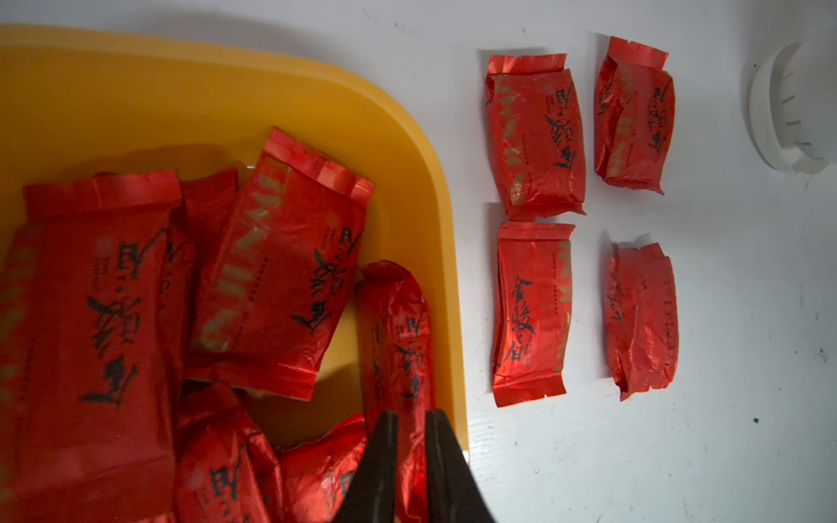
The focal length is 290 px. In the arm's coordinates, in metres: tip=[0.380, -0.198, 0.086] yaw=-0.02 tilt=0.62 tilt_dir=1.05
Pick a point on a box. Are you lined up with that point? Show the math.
Box: pixel (384, 118)
Spot straight below the gripper: (404, 408)
Gap right in the picture ≈ -0.008 m
Gap up in the picture ≈ 0.098 m
Picture right, in the arm's axes = (cos(yaw), sin(yaw)) = (cos(-0.02), sin(-0.02)) = (1.000, -0.020)
Picture up, in the arm's axes = (-sin(yaw), cos(yaw)) = (0.020, 1.000)
Move = gap right · picture right + gap up · picture up = -0.008 · (1.000, -0.020) + 0.098 · (0.020, 1.000) = (-0.006, 0.098) m
New position = tip + move = (0.380, -0.198) + (-0.006, 0.098) = (0.374, -0.100) m
Distance to move = √((-0.006)² + 0.098²) = 0.098 m
Lined up (within 0.02 m)? 0.098 ≥ 0.02, so no
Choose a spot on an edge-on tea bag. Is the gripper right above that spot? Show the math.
Edge-on tea bag: pixel (397, 334)
Spot straight below the gripper: (404, 408)
Gap right in the picture ≈ -0.002 m
Gap up in the picture ≈ 0.024 m
Picture right, in the arm's axes = (cos(yaw), sin(yaw)) = (cos(-0.02), sin(-0.02)) = (1.000, -0.020)
Picture up, in the arm's axes = (-sin(yaw), cos(yaw)) = (0.020, 1.000)
Move = gap right · picture right + gap up · picture up = -0.002 · (1.000, -0.020) + 0.024 · (0.020, 1.000) = (-0.002, 0.024) m
New position = tip + move = (0.380, -0.198) + (-0.002, 0.024) = (0.378, -0.174) m
Distance to move = √((-0.002)² + 0.024²) = 0.024 m
Lined up (within 0.02 m)? 0.024 ≥ 0.02, so no
